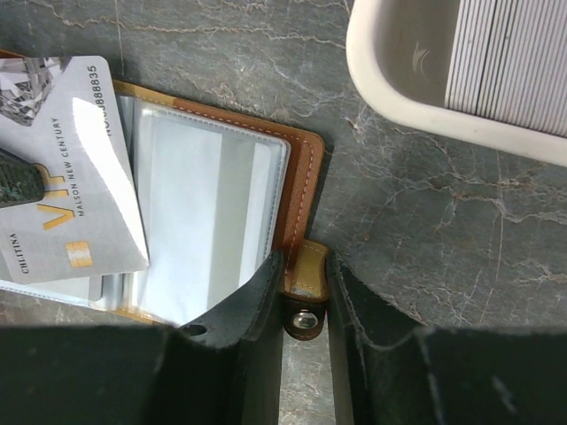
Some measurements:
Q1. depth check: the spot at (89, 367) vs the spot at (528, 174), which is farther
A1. spot at (528, 174)

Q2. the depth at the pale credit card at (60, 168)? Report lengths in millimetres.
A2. 152

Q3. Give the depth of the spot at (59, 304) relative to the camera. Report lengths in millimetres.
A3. 194

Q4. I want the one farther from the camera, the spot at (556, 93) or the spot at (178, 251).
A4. spot at (178, 251)

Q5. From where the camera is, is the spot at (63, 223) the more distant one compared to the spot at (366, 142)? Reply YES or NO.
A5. YES

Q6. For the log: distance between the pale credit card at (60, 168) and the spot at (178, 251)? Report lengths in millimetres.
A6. 54

